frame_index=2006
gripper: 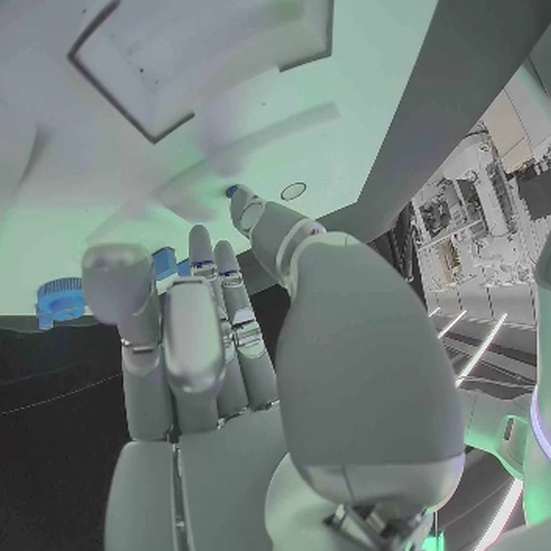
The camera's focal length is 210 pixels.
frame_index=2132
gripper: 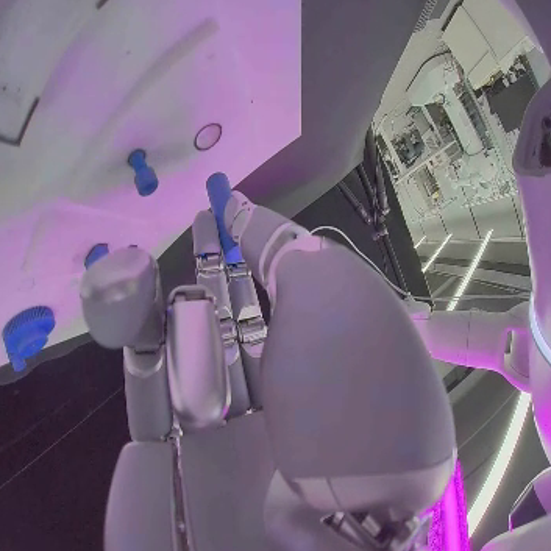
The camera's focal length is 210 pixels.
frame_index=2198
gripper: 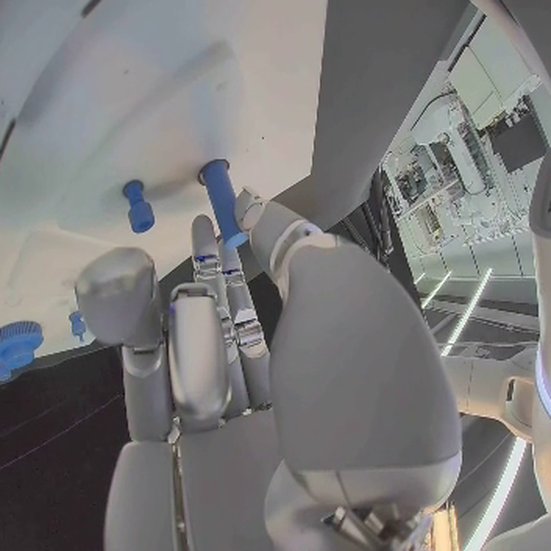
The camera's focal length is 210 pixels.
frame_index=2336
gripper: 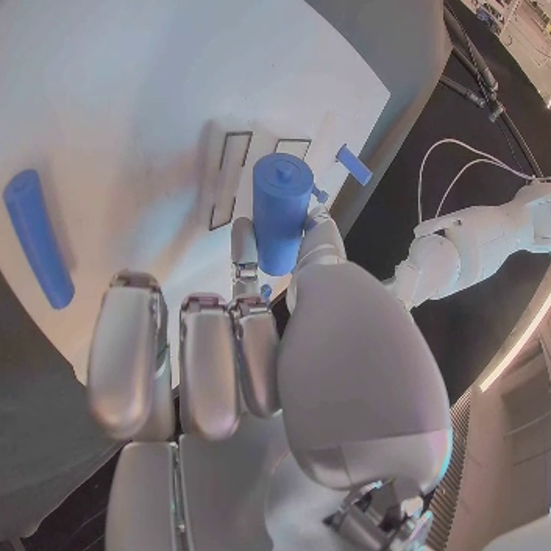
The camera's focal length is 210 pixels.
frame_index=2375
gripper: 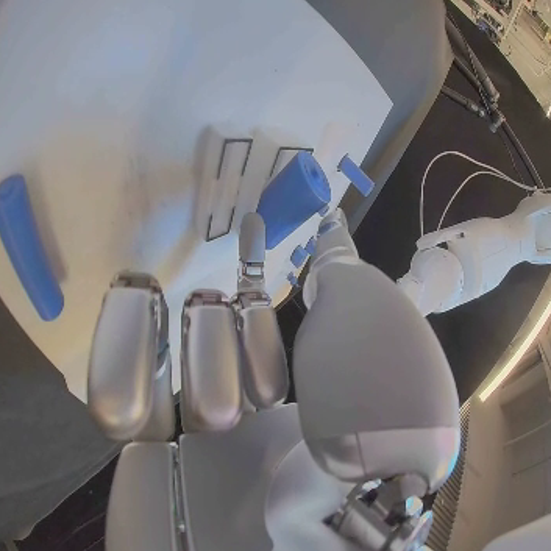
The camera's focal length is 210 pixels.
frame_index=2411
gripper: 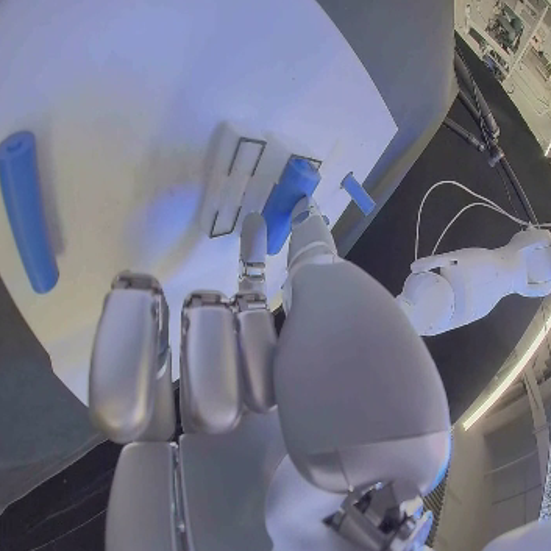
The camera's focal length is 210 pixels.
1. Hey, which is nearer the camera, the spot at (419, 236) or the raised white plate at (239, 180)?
the raised white plate at (239, 180)
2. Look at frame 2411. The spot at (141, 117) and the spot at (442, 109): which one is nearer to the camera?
the spot at (141, 117)
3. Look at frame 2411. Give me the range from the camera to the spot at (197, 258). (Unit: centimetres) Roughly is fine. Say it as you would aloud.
fifteen centimetres
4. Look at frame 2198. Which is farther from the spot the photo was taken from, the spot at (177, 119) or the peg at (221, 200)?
the peg at (221, 200)
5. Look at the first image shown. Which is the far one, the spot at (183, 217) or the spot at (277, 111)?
the spot at (183, 217)
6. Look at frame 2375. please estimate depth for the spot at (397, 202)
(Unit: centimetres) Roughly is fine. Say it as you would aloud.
sixty centimetres
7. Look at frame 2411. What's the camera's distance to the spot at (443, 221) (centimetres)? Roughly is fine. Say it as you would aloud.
fifty-two centimetres
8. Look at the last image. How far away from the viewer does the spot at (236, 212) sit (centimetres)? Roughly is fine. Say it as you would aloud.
twelve centimetres
